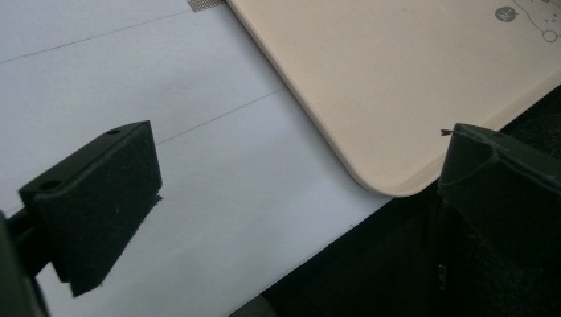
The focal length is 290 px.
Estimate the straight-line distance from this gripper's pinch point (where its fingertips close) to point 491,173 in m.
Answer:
0.061

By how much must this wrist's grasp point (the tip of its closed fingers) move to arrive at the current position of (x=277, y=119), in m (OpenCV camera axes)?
(-0.007, -0.023, 0.093)

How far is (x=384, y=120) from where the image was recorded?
21.5 cm

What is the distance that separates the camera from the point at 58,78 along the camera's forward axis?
0.179 metres

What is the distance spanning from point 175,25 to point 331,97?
0.128 metres

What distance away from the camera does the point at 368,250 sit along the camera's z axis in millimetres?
180

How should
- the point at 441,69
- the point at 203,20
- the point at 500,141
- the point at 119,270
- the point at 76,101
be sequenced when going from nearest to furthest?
the point at 500,141
the point at 119,270
the point at 76,101
the point at 203,20
the point at 441,69

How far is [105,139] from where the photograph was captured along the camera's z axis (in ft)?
0.243

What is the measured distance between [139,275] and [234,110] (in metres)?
0.114

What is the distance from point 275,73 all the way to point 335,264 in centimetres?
14.0

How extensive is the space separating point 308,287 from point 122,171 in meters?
0.128

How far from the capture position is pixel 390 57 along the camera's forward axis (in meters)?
0.241

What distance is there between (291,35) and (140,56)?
11.3 cm

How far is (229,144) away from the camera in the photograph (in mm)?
186

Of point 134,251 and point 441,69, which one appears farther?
point 441,69

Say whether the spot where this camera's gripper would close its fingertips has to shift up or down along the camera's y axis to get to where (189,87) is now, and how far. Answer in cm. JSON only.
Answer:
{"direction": "up", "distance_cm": 4.4}

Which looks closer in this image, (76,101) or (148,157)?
(148,157)

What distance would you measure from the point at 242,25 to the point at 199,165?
0.122 metres

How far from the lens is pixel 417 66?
24.3 cm

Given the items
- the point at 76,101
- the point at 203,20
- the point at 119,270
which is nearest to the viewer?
the point at 119,270

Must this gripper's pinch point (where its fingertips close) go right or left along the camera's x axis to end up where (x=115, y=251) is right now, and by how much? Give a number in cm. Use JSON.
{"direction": "left", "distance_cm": 4.6}

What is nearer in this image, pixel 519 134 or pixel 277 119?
pixel 277 119

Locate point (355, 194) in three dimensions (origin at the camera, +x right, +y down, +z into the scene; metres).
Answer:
(0.050, 0.024, 0.191)

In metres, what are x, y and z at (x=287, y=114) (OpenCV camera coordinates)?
(0.005, -0.032, 0.204)

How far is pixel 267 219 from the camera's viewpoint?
0.173m

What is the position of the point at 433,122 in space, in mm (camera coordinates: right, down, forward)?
(120, -29, 224)

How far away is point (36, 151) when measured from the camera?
0.160 m
